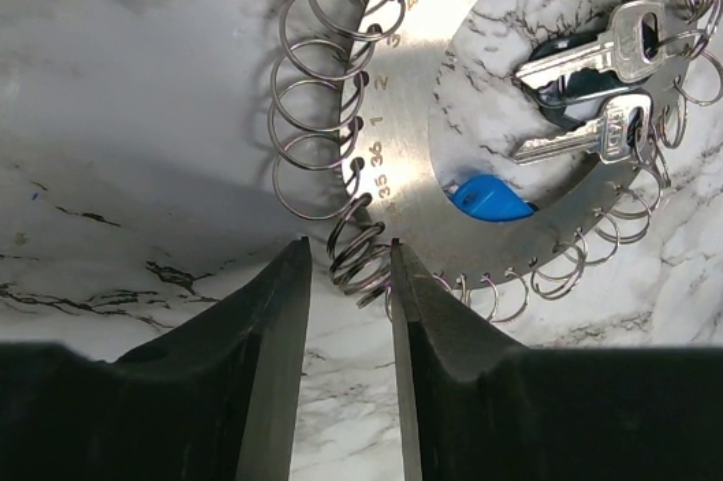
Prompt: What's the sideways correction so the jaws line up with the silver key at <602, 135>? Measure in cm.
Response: 8.6 cm to the right, approximately.

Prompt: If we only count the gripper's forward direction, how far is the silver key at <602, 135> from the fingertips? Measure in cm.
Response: 5.1 cm.

